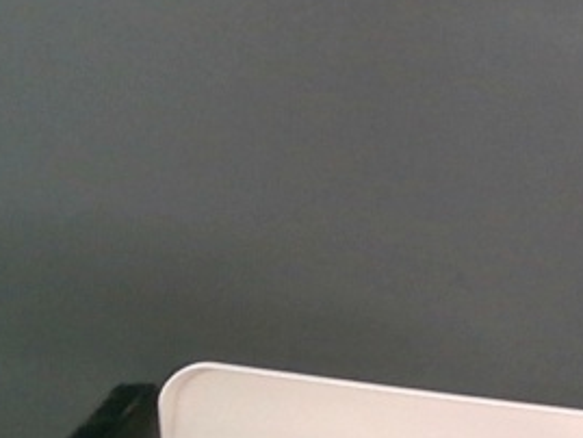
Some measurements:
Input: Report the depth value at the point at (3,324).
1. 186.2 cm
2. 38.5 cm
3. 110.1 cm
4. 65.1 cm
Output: 4
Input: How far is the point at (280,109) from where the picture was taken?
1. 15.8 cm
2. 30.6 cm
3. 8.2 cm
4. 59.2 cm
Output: 4
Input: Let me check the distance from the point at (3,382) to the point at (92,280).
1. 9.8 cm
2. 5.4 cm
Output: 1
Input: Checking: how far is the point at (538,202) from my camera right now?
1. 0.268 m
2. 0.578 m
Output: 2
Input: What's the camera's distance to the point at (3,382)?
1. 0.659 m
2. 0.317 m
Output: 1
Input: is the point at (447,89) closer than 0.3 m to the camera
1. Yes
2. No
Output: 2
